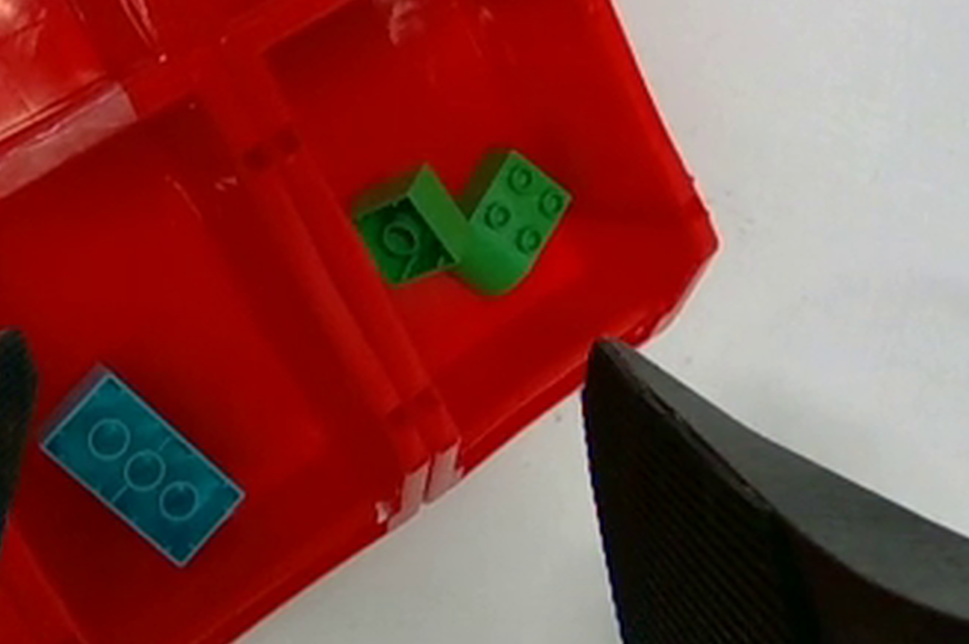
Which of the green brick @ (x=512, y=199) or the blue-teal lego @ (x=110, y=441) leaves more empty space between itself and the bottom of the image?

the green brick

In the camera's view, shifting the gripper which way, left or right, would narrow the sideways gap to the green brick @ (x=512, y=199)?

right

Which way should a wrist camera swing, right or left, to re-center its view from the blue-teal lego @ (x=110, y=441) to the green brick @ (x=512, y=199)?

right

